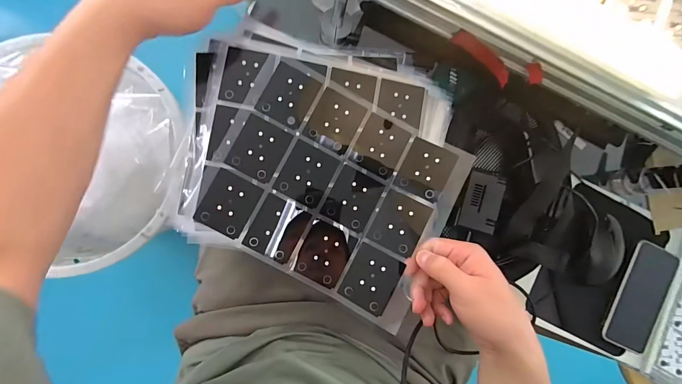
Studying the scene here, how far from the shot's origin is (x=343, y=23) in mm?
425

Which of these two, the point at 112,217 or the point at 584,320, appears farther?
the point at 112,217

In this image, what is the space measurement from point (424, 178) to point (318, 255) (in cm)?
15.3

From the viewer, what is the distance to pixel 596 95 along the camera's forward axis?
1.064ft

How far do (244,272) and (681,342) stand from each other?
0.742 meters

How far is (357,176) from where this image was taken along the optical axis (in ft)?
1.209

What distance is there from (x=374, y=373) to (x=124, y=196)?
0.543 meters

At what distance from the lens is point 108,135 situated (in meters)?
0.560

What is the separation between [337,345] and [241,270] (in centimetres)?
18.4

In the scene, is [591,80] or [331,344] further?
[331,344]

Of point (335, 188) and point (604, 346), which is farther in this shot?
point (604, 346)

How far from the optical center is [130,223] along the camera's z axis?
60.9 cm

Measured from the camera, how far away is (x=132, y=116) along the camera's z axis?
56.4 cm

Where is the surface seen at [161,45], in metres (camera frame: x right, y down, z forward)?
(-0.350, -0.284, 0.614)

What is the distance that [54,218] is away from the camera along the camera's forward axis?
28.3cm

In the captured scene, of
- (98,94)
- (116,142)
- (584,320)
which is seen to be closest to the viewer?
(98,94)

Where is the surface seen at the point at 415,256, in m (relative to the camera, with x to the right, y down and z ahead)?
(0.083, 0.071, 0.349)

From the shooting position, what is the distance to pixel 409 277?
348mm

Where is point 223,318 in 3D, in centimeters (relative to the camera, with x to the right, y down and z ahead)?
(-17.7, 19.0, 47.5)

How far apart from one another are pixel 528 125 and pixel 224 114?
39.2cm

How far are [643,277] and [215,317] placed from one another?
2.128ft

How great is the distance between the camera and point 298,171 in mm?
361

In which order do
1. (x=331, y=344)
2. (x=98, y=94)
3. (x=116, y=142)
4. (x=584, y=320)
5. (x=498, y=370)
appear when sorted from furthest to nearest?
(x=116, y=142)
(x=584, y=320)
(x=331, y=344)
(x=498, y=370)
(x=98, y=94)
